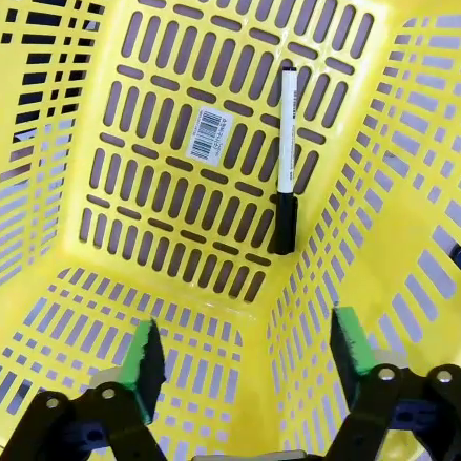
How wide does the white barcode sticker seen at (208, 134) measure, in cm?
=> approximately 2.4 cm
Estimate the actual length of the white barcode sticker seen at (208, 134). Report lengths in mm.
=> approximately 38 mm
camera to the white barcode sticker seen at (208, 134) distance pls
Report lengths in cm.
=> approximately 26.8 cm
